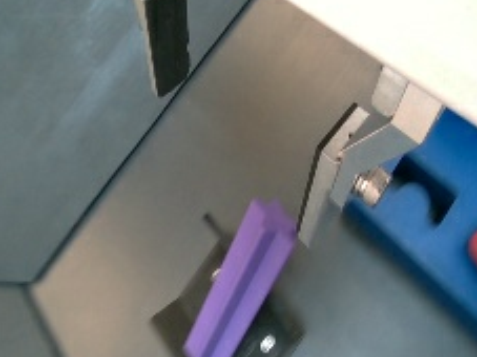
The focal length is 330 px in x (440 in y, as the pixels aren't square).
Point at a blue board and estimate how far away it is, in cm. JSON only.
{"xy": [440, 194], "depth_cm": 30.2}
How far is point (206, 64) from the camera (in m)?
0.436
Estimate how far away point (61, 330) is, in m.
0.408
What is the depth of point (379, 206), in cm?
29.8
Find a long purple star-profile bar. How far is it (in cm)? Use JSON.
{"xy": [265, 240], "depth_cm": 24.9}
